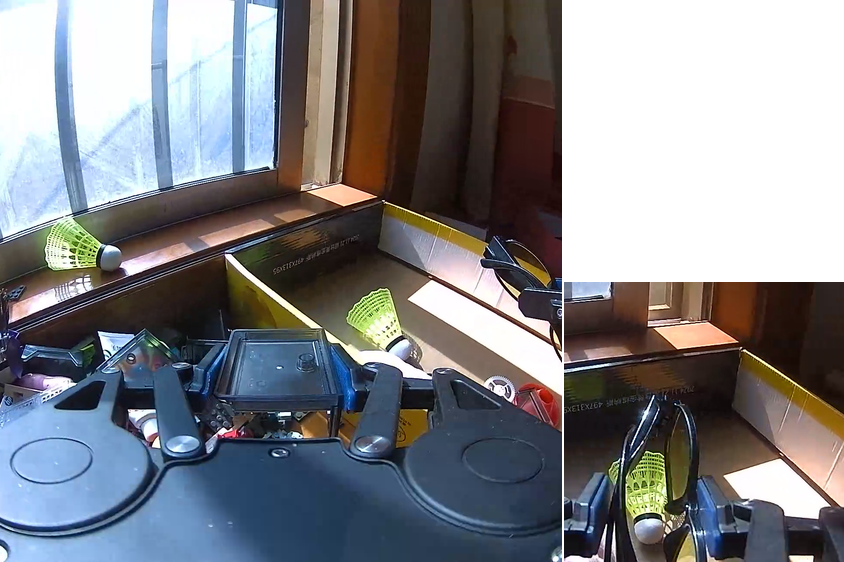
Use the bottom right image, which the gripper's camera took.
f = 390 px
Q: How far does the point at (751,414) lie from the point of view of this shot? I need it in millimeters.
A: Its depth is about 530 millimeters.
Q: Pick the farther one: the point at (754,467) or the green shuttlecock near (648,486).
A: The point at (754,467) sits farther back.
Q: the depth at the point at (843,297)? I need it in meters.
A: About 0.606 meters.
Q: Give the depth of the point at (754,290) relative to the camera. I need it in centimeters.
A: 52.2 centimeters.
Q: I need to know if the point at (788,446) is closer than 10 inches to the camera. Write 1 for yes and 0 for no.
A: 0
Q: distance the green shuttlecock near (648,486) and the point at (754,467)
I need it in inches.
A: approx 5.9 inches
